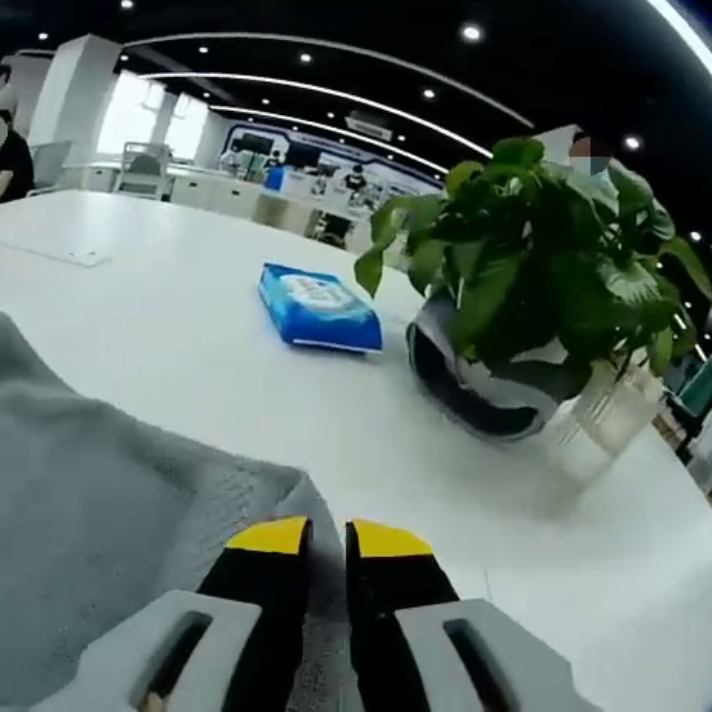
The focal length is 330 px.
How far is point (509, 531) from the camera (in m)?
0.188
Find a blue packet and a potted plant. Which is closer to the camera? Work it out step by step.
Blue packet: at (314, 311), depth ≈ 31.2 cm
Potted plant: at (532, 262), depth ≈ 18.5 cm
Comparison: 18.5 < 31.2
Answer: potted plant
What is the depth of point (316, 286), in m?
0.381
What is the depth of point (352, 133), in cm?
500.5
